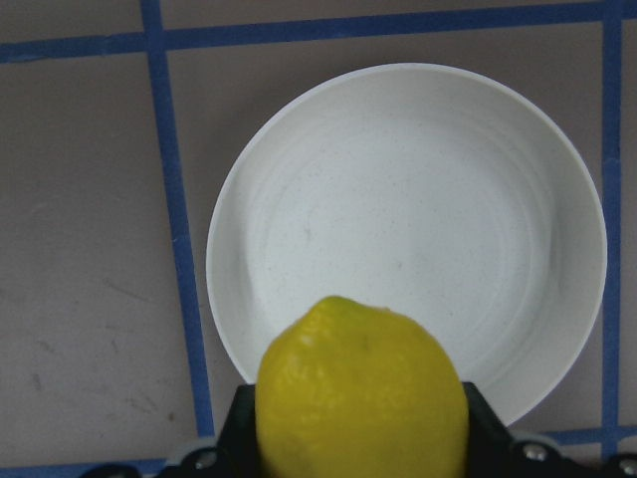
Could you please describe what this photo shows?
A shiny yellow object that looks like a lemon is at the bottom of the view, close to the camera and between dark gripper parts. Behind it, a white dish rests on a greyish-brown surface marked with blue lines.

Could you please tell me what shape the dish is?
The dish is round.

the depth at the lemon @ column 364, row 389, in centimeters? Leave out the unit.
12.0

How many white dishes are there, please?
Just one.

